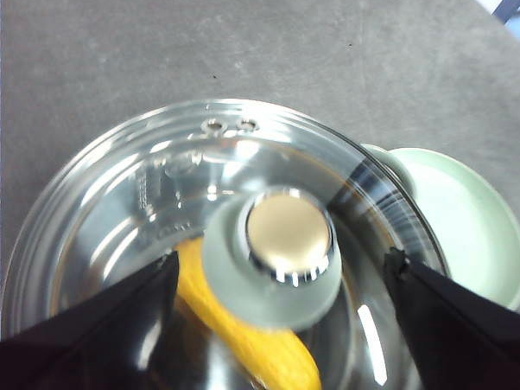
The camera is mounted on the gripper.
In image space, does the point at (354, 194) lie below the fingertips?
No.

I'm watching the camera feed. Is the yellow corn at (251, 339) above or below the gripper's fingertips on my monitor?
In the shot, the yellow corn at (251, 339) is below the gripper's fingertips.

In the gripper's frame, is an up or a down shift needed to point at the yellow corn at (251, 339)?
It's down.

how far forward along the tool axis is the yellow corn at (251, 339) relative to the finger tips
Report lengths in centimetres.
Roughly 8.4 centimetres.

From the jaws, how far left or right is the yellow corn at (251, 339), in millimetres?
From here, 20 millimetres left.

